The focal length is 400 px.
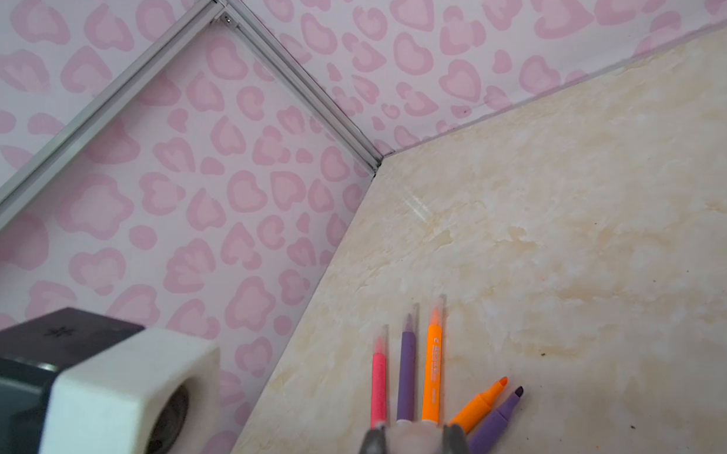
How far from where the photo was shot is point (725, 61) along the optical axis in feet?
1.128

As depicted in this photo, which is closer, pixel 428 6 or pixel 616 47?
pixel 616 47

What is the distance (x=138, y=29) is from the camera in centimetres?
66.2

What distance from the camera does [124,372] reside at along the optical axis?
9.4 centimetres

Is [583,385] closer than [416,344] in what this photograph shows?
Yes

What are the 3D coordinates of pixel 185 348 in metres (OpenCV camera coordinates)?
(-0.045, 0.029, 0.108)

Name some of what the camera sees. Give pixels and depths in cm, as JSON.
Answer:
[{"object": "bare orange pen", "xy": [481, 403], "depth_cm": 32.4}]

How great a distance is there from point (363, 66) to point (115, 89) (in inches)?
14.77

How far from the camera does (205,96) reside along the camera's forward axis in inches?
28.05

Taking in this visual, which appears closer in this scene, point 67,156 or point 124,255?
point 67,156

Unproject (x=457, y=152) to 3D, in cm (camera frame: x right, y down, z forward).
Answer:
(15.3, -11.2, 61.9)

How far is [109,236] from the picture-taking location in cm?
62.0

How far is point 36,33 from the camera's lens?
59.3cm

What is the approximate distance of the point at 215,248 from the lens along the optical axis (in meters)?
0.700

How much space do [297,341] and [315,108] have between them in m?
0.434

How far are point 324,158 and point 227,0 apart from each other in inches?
12.02

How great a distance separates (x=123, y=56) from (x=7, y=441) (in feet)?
2.264

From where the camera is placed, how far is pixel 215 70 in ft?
2.381
